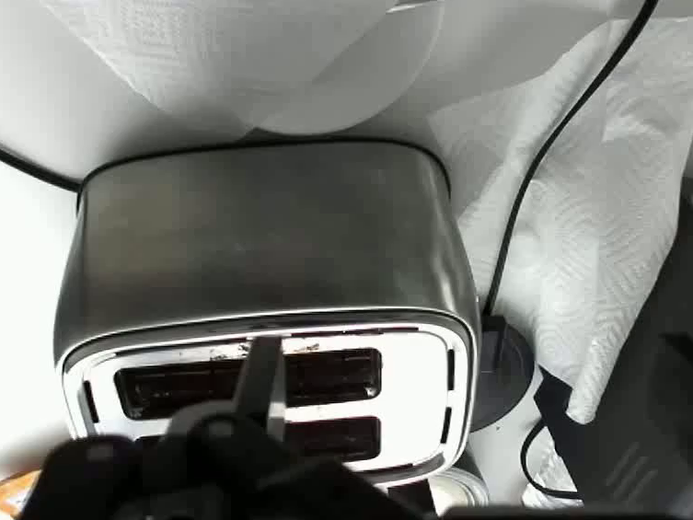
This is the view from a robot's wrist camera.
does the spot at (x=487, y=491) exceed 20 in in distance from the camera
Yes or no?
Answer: yes
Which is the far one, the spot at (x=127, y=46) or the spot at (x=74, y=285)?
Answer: the spot at (x=127, y=46)
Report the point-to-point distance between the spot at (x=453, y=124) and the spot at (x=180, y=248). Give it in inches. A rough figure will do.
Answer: about 8 in
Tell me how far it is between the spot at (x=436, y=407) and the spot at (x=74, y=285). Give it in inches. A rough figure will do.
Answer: about 8 in
